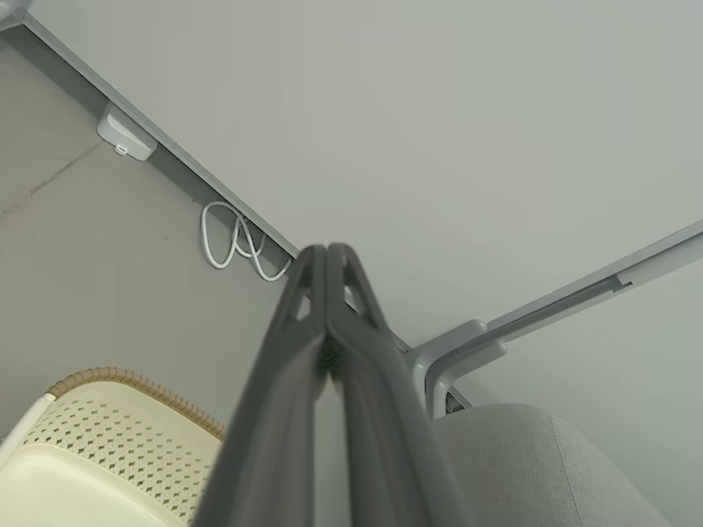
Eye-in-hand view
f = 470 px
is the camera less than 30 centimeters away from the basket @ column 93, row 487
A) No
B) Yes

A) No

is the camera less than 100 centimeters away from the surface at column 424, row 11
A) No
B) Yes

B) Yes

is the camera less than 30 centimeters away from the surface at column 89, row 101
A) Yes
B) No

B) No

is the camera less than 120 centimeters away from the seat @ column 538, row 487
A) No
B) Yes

B) Yes

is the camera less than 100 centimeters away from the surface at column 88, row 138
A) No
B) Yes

B) Yes

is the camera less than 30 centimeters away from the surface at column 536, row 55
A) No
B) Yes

A) No

